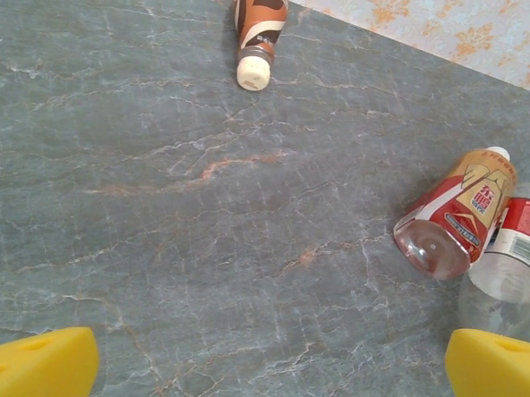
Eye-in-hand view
[request] Is the brown bottle at (260, 18) positioned to the left or right of the gripper in this frame?
[reply] left
[request] What lateral offset separates the labelled bottle at (443, 234) from the gripper's fingertips? [centimetres] No need to be exact. Number only. Use signs: + is right.
[reply] 15
[request] The brown bottle at (260, 18) is how far from the camera? [centimetres] No need to be exact. Number only.
[reply] 35
[request] For this image, determine the depth of the labelled bottle at (443, 234). [centimetres] No need to be exact. Number only.
[reply] 30
